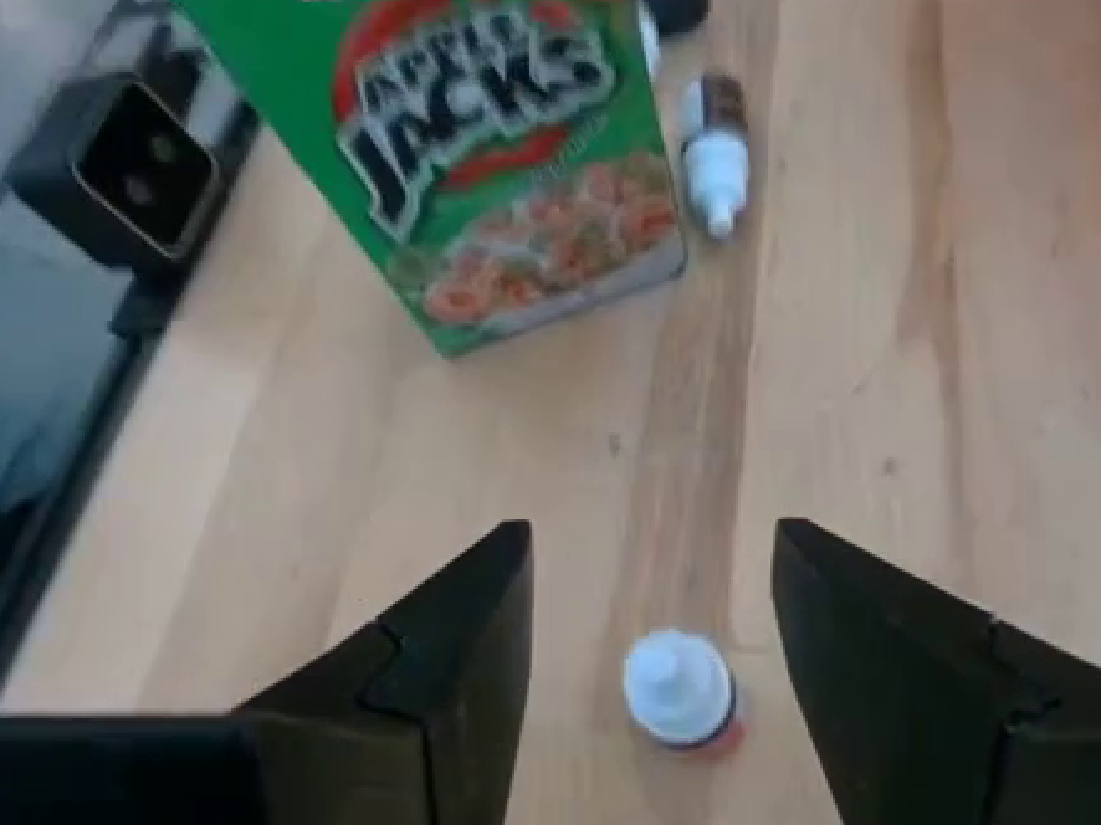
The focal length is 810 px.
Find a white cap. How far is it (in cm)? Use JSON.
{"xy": [679, 692], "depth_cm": 13.1}
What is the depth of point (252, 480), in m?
0.223
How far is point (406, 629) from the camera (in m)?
0.072
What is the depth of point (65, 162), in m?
0.228
